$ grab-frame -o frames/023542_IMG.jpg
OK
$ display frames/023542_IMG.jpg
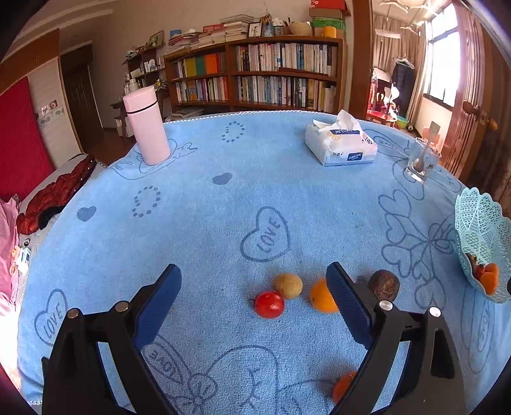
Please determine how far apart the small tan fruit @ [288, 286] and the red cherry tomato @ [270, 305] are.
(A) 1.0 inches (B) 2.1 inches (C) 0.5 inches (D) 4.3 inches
(A) 1.0 inches
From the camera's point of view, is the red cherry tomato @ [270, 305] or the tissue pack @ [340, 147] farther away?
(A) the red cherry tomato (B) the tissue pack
(B) the tissue pack
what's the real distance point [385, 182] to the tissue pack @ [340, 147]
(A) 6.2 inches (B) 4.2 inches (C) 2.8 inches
(B) 4.2 inches
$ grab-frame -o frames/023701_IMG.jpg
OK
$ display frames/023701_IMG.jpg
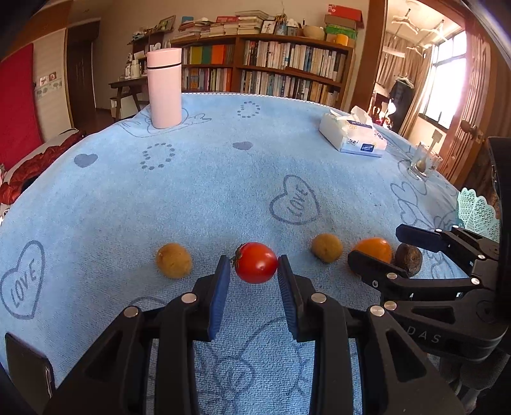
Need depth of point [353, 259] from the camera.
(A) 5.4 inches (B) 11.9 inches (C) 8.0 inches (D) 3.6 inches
(A) 5.4 inches
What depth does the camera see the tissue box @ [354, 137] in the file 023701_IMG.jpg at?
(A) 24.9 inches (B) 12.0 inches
(B) 12.0 inches
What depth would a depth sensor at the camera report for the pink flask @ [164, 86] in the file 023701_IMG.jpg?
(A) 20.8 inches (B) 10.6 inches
(B) 10.6 inches
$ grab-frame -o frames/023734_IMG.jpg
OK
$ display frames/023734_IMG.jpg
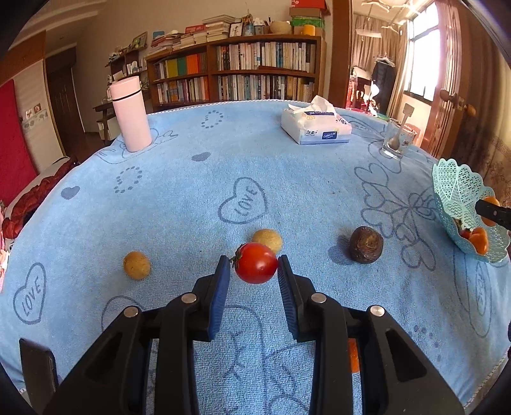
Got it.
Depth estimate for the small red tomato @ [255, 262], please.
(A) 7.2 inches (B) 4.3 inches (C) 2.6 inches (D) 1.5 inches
(B) 4.3 inches
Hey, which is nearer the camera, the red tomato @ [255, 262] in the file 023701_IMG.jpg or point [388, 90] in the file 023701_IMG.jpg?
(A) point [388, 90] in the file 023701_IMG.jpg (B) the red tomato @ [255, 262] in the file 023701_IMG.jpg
(B) the red tomato @ [255, 262] in the file 023701_IMG.jpg
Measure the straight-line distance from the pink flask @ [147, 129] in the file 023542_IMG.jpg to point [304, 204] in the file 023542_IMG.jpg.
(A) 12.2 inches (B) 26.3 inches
(A) 12.2 inches
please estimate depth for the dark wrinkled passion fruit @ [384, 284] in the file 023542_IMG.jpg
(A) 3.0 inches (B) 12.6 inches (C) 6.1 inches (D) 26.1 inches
(C) 6.1 inches
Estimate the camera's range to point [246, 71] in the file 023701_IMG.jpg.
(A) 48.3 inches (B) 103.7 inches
(A) 48.3 inches
